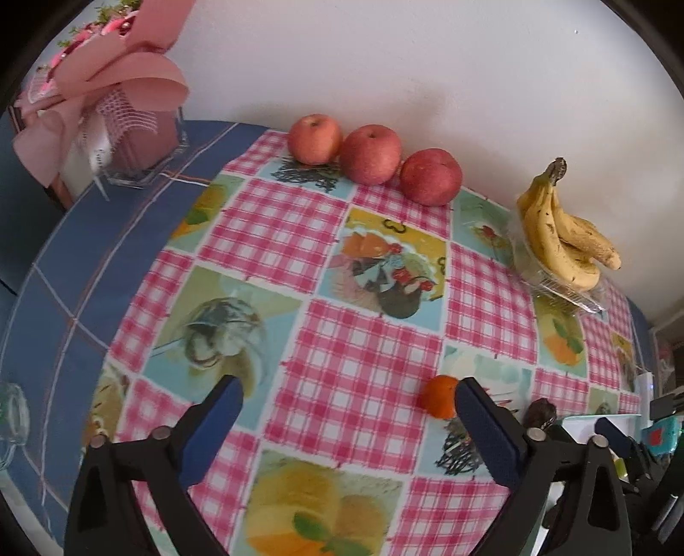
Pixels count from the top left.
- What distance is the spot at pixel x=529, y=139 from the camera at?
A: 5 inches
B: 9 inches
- B
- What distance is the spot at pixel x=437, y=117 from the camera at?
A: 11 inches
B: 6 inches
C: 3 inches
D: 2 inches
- A
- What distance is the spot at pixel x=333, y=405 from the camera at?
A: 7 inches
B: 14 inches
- A
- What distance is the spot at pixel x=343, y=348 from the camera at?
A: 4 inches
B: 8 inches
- B
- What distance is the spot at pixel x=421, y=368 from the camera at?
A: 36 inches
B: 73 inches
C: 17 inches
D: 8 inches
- D
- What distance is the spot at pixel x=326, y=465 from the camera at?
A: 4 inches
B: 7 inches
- B
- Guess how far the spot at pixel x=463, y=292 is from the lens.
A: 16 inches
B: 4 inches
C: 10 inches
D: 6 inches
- C
